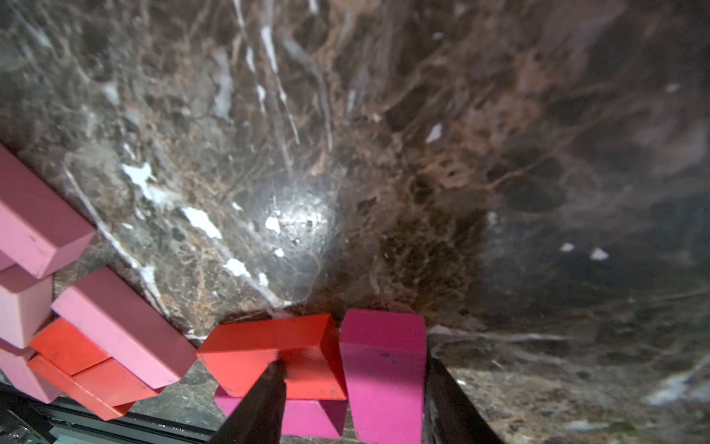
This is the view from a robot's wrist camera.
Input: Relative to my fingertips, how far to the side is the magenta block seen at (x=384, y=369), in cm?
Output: right: 1.0 cm
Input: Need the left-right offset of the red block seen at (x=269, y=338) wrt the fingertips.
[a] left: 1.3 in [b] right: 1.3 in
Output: a
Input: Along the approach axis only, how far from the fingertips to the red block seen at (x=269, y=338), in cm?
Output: 0.6 cm
